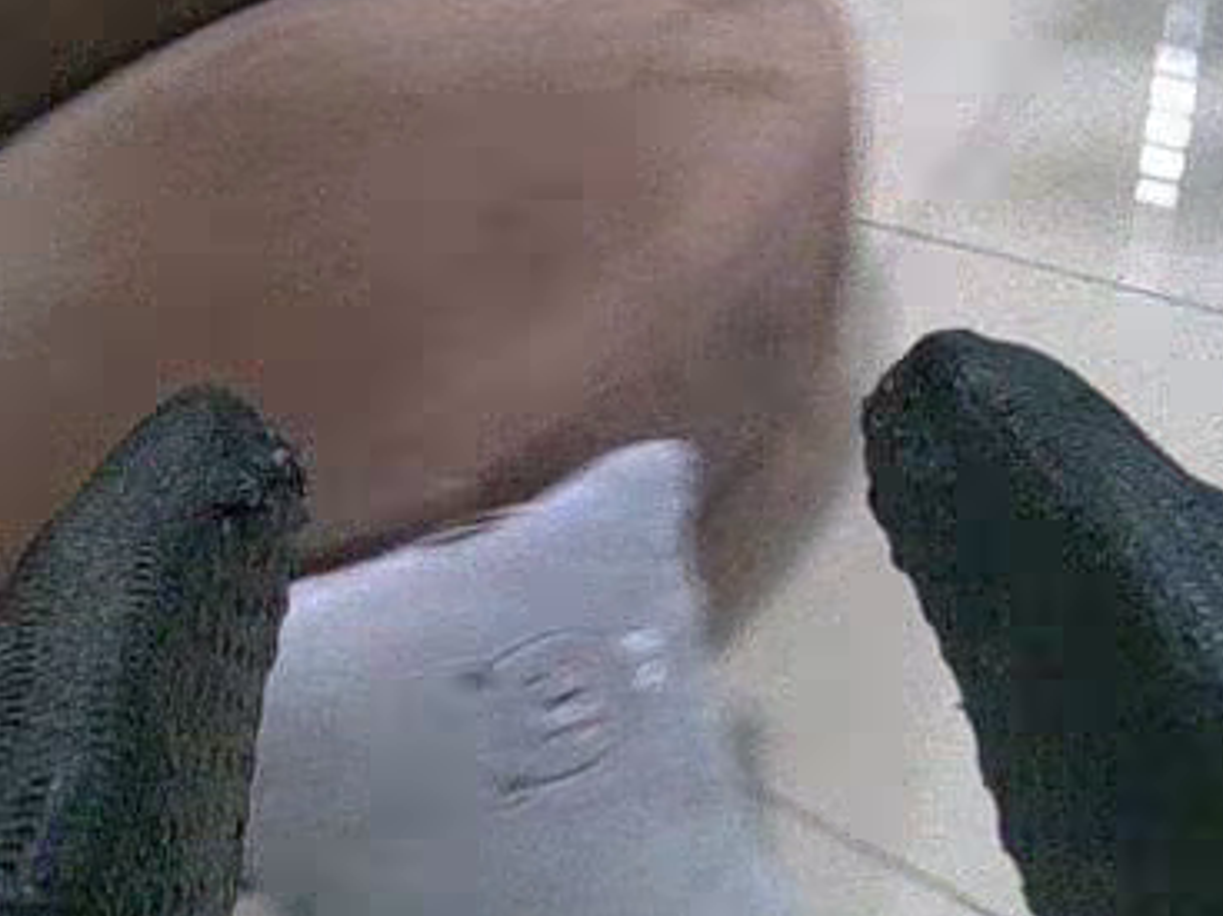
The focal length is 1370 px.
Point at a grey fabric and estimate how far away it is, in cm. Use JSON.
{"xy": [511, 844], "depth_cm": 60.0}
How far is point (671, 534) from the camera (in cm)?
61.5
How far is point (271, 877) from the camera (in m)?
0.620
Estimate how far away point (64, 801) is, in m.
0.063
